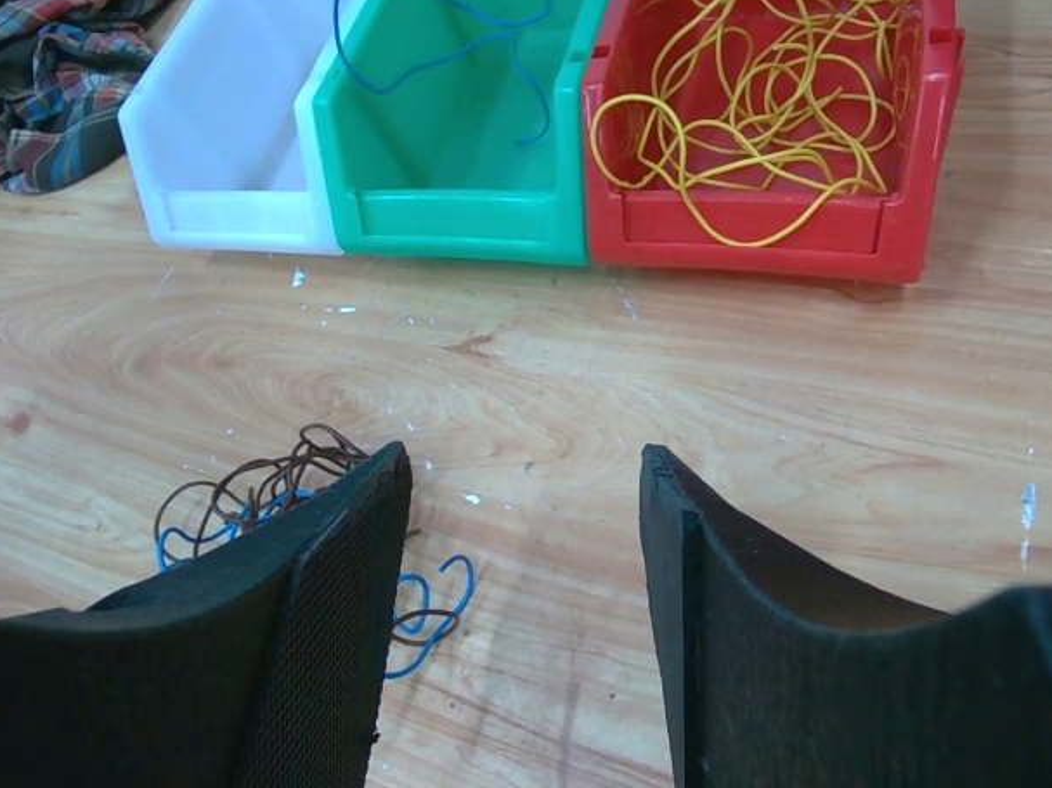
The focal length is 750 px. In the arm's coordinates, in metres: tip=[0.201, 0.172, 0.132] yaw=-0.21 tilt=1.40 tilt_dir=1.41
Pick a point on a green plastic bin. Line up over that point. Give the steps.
Green plastic bin: at (458, 198)
Spot straight below the gripper: (648, 605)
Error right in the picture ≈ -0.060 m
Error up in the picture ≈ 0.158 m
Picture right, in the arm's axes = (cos(yaw), sin(yaw)) = (cos(-0.21), sin(-0.21)) = (0.978, -0.208)
Picture up, in the arm's axes = (-sin(yaw), cos(yaw)) = (0.208, 0.978)
Move = error right × picture right + error up × picture up = -0.060 × (0.978, -0.208) + 0.158 × (0.208, 0.978) = (-0.026, 0.167) m
Goal = tip + move = (0.201, 0.172) + (-0.026, 0.167) = (0.175, 0.339) m
Distance to move = √((-0.026)² + 0.167²) = 0.169 m
Lined up to begin with (within 0.02 m)? 0.169 ≥ 0.02, so no
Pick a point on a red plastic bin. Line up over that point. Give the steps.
Red plastic bin: at (862, 241)
Spot straight below the gripper: (648, 605)
Error right in the picture ≈ 0.088 m
Error up in the picture ≈ 0.108 m
Picture right, in the arm's axes = (cos(yaw), sin(yaw)) = (cos(-0.21), sin(-0.21)) = (0.978, -0.208)
Picture up, in the arm's axes = (-sin(yaw), cos(yaw)) = (0.208, 0.978)
Move = error right × picture right + error up × picture up = 0.088 × (0.978, -0.208) + 0.108 × (0.208, 0.978) = (0.109, 0.087) m
Goal = tip + move = (0.201, 0.172) + (0.109, 0.087) = (0.310, 0.259) m
Distance to move = √(0.109² + 0.087²) = 0.139 m
Lined up to begin with (within 0.02 m)? 0.139 ≥ 0.02, so no
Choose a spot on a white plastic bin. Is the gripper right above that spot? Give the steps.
White plastic bin: at (234, 90)
Spot straight below the gripper: (648, 605)
Error right in the picture ≈ -0.207 m
Error up in the picture ≈ 0.282 m
Picture right, in the arm's axes = (cos(yaw), sin(yaw)) = (cos(-0.21), sin(-0.21)) = (0.978, -0.208)
Picture up, in the arm's axes = (-sin(yaw), cos(yaw)) = (0.208, 0.978)
Move = error right × picture right + error up × picture up = -0.207 × (0.978, -0.208) + 0.282 × (0.208, 0.978) = (-0.144, 0.319) m
Goal = tip + move = (0.201, 0.172) + (-0.144, 0.319) = (0.057, 0.491) m
Distance to move = √((-0.144)² + 0.319²) = 0.350 m
Lined up (within 0.02 m)? 0.350 ≥ 0.02, so no
